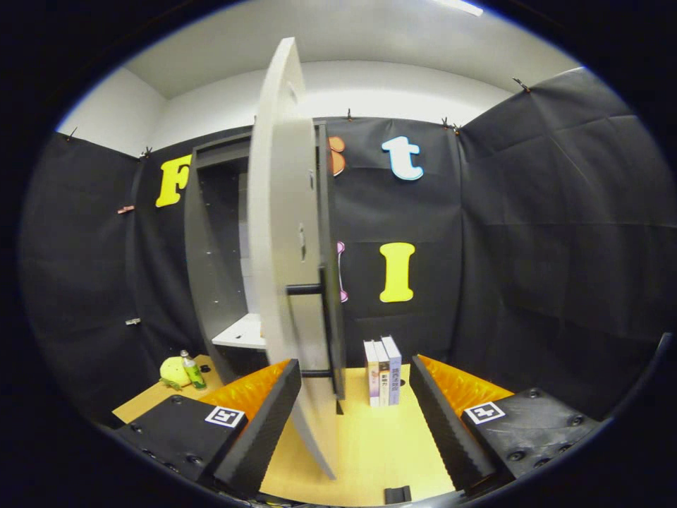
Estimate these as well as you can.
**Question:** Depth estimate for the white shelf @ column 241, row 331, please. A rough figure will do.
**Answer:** 0.64 m

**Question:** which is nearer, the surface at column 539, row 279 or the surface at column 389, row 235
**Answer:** the surface at column 539, row 279

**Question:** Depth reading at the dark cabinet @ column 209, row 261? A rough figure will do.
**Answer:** 0.64 m

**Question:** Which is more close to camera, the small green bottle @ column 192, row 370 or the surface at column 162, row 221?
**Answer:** the small green bottle @ column 192, row 370

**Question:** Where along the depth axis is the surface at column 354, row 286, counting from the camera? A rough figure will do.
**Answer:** 1.03 m

